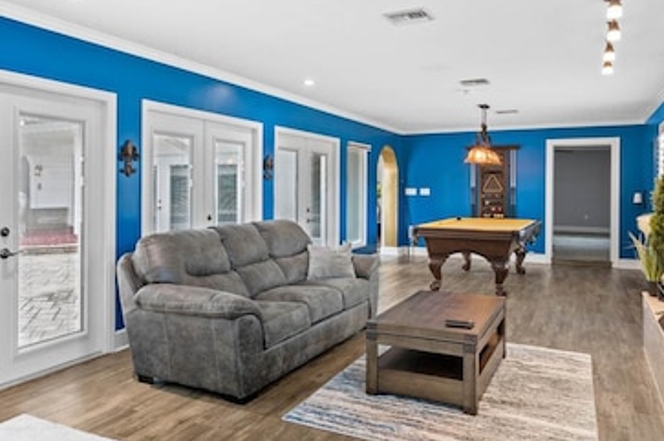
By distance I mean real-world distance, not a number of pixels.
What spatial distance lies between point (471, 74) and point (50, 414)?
190 inches

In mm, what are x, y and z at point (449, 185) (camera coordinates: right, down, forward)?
(2285, -718, 10856)

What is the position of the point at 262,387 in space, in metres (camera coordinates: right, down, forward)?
(-0.46, 1.06, 3.62)

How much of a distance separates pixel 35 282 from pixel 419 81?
14.3 feet

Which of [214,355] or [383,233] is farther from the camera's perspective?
[383,233]

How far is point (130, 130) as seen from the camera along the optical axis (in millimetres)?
4484

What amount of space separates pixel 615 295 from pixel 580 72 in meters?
2.96

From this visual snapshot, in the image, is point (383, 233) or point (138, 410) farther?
point (383, 233)

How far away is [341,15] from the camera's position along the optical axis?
3.78m

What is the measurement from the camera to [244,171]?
612cm

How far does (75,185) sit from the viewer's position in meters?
4.09

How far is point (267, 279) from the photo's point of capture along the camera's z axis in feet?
15.7

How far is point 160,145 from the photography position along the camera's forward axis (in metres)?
4.91

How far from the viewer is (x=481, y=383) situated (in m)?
3.59

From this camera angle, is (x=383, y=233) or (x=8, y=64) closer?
(x=8, y=64)

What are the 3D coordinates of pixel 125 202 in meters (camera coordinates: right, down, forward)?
(-1.73, -0.16, 4.48)

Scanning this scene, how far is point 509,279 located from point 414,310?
472 cm

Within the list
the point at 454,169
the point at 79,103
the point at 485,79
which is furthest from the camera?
the point at 454,169

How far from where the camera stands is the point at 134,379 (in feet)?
12.7

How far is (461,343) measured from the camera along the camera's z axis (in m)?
3.32

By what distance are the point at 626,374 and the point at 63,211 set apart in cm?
429

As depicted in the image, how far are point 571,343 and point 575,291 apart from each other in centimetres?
258

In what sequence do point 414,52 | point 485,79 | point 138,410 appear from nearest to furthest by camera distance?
point 138,410 < point 414,52 < point 485,79
